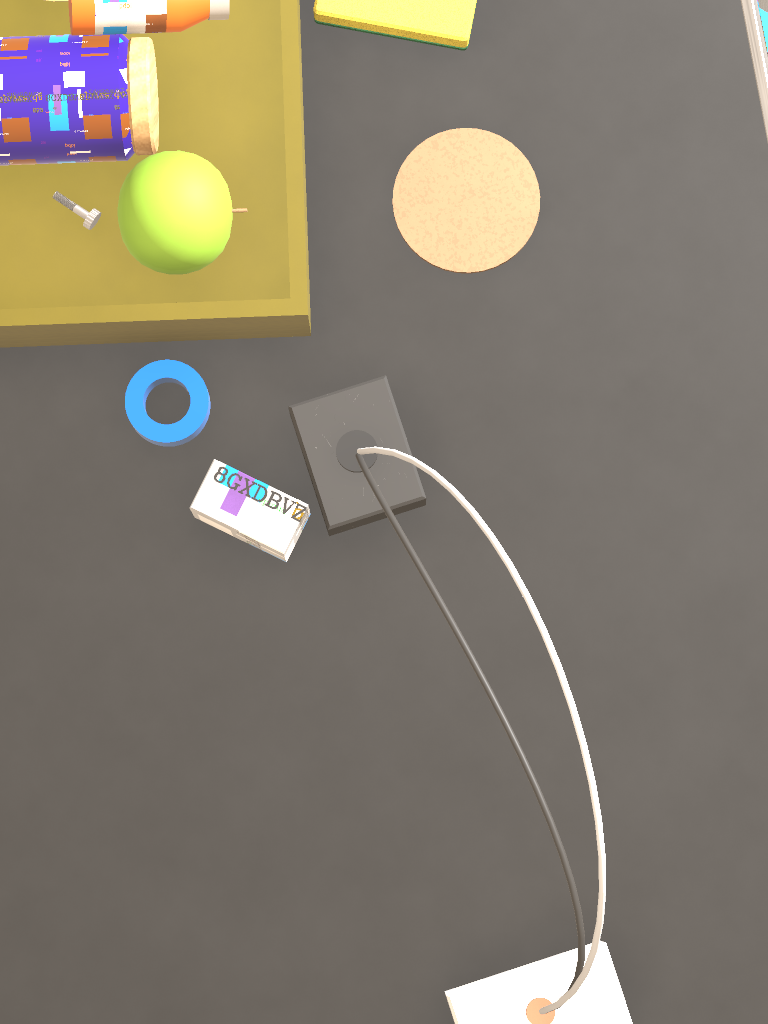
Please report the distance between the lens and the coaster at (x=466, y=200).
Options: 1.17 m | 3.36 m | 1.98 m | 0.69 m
1.98 m
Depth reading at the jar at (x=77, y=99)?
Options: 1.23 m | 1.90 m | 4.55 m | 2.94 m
1.90 m
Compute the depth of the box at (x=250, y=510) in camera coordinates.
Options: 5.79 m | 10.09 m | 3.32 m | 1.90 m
1.90 m
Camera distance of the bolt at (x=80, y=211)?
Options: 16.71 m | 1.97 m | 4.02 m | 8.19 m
1.97 m
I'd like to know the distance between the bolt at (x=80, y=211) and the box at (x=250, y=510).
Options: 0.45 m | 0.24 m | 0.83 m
0.24 m
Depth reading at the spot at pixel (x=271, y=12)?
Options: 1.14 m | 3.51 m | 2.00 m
2.00 m
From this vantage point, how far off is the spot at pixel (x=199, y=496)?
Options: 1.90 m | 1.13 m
1.90 m
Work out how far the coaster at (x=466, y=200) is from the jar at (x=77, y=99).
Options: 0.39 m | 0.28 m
0.28 m
